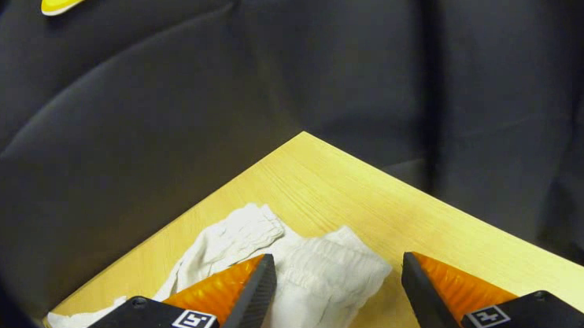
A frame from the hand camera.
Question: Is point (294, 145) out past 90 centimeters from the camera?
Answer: No.

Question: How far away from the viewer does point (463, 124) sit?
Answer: 32.3 centimeters.

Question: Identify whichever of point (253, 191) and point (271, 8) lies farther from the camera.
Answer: Point (253, 191).

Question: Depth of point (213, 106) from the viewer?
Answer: 28.3 centimeters.

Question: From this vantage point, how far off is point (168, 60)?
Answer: 22.0 centimeters.

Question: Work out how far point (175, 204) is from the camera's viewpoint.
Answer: 32.5 centimeters.

